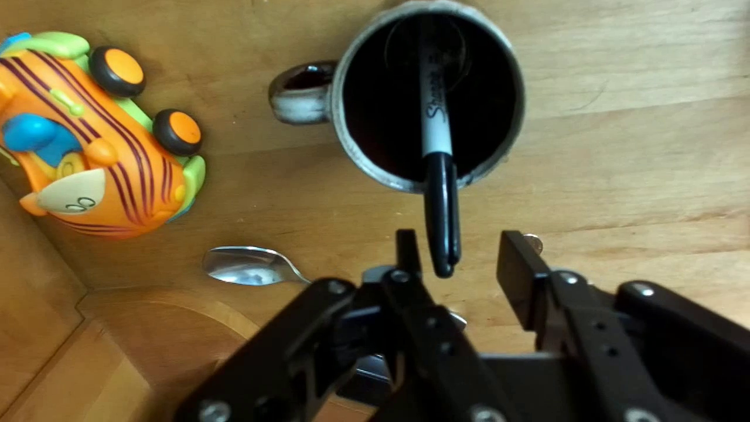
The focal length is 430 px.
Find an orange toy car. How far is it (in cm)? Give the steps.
Pixel: (113, 166)
Edges: (102, 47), (102, 235)
Size in pixels = 235 - 47 = 188 px
True size ≈ 10.5 cm
Depth = focal length * true size / size in pixels = 430 * 10.5 / 188 = 24.0 cm
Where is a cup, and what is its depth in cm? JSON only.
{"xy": [355, 92], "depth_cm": 18.3}
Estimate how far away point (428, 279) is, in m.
0.33
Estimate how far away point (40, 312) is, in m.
0.32
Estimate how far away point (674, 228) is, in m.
0.29
